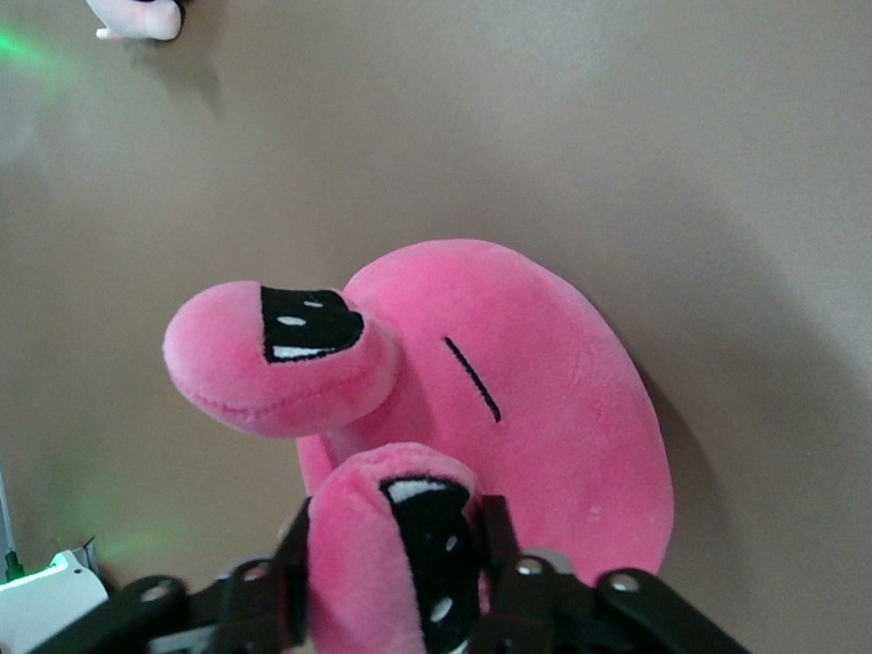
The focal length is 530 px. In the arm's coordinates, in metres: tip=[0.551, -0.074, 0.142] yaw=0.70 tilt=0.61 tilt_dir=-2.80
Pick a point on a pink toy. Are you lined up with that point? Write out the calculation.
Pink toy: pixel (455, 348)
Spot straight below the gripper: (566, 456)
Error right in the image: about 0.012 m, ignoring height (the point only appears left of the landing spot because of the viewpoint)
Error up in the image: about 0.054 m
Image right, in the arm's axes = (cos(yaw), sin(yaw)) = (cos(0.70), sin(0.70)) = (0.765, 0.644)
Image up, in the arm's axes = (-sin(yaw), cos(yaw)) = (-0.644, 0.765)
Move = error right * image right + error up * image up = 0.012 * (0.765, 0.644) + 0.054 * (-0.644, 0.765) = (-0.026, 0.049) m
Goal = tip + move = (0.551, -0.074) + (-0.026, 0.049) = (0.525, -0.025) m
Distance to move = sqrt((-0.026)^2 + 0.049^2) = 0.055 m
Lined up (within 0.02 m)? 0.055 >= 0.02, so no
